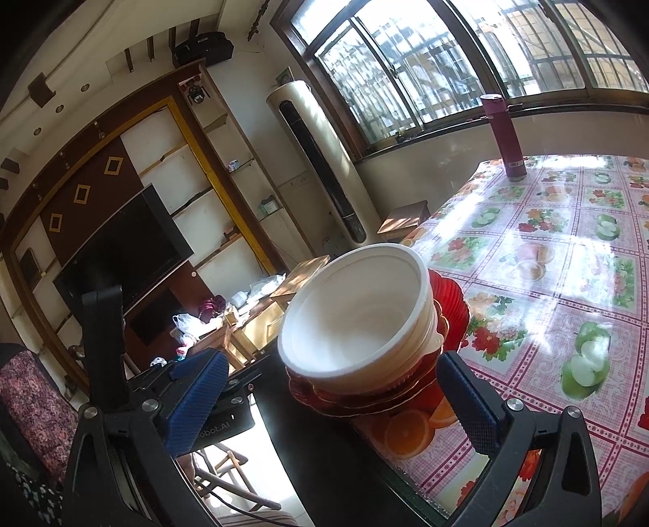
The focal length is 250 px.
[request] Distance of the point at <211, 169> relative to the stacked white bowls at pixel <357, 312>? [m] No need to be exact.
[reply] 2.01 m.
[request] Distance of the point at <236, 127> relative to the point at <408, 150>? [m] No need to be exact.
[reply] 1.39 m.
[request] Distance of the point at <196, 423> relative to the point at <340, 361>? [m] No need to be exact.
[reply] 0.17 m.
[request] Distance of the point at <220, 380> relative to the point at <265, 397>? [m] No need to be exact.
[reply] 0.24 m.
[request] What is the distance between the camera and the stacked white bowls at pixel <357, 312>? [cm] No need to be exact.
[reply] 27 cm.
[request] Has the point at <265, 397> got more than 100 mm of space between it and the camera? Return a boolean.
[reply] True
